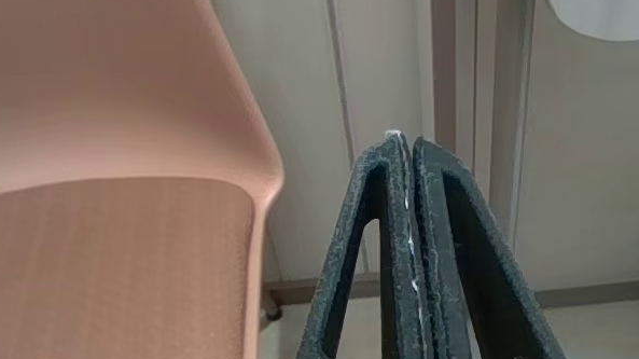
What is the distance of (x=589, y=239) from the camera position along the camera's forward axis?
94.6 cm

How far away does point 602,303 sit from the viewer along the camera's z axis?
3.383 ft

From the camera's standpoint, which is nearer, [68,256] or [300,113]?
[68,256]

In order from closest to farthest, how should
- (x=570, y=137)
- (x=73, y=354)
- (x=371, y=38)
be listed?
(x=73, y=354) → (x=371, y=38) → (x=570, y=137)

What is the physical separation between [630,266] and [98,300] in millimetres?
763

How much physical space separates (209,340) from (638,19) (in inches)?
13.47

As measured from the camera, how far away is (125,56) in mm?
580

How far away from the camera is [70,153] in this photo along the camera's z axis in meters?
0.635

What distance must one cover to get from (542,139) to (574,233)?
18.9 cm

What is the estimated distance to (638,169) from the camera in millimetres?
846

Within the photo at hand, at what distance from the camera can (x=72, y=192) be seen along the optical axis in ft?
2.019

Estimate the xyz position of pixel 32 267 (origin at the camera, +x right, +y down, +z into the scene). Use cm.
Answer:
(-22.6, 7.0, 56.2)

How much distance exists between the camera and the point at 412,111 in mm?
786

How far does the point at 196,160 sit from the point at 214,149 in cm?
2.2

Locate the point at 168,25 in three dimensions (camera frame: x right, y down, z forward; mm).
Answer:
(-118, -121, 559)

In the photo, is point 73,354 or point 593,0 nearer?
point 593,0

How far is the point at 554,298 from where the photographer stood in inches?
40.67

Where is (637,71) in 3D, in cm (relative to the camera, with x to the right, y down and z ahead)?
(34.5, -11.6, 74.6)

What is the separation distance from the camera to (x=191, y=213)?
1.889 ft

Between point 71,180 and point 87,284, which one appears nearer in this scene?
point 87,284

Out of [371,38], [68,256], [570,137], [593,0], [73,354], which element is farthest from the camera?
[570,137]

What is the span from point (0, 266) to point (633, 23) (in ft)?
1.635

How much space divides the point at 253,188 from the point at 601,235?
555mm
